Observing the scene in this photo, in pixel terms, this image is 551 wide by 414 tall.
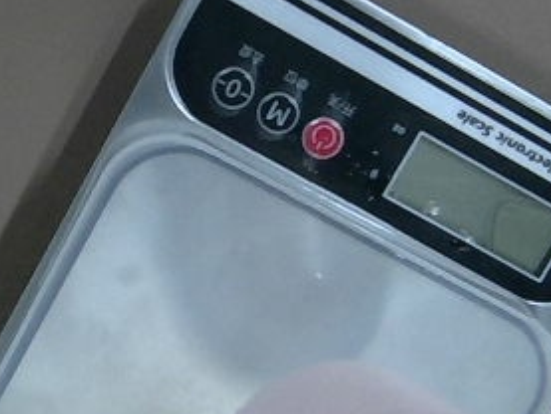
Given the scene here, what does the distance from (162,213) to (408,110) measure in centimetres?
7.6

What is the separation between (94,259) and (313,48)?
83 mm

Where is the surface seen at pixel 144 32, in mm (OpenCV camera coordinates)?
(-38, -51, 267)

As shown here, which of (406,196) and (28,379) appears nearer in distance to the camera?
(28,379)

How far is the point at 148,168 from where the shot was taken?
0.783ft

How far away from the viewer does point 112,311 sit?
0.807 feet

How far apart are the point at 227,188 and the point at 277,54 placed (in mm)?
40

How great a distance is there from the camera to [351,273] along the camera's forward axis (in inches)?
10.01

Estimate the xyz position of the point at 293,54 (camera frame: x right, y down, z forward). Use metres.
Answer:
(0.005, -0.042, 0.254)

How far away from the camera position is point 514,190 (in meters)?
0.274

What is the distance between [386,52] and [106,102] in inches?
3.23

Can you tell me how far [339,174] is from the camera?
0.866ft

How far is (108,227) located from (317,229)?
0.182 feet

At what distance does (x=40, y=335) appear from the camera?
0.245 metres

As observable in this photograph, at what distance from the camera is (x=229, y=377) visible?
25.5 centimetres

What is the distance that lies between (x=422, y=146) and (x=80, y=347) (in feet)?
0.361

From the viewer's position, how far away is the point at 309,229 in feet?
0.819

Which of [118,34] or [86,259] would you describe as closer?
[86,259]

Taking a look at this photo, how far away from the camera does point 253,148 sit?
0.846 feet

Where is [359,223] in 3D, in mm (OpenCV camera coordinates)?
(22, 4, 254)
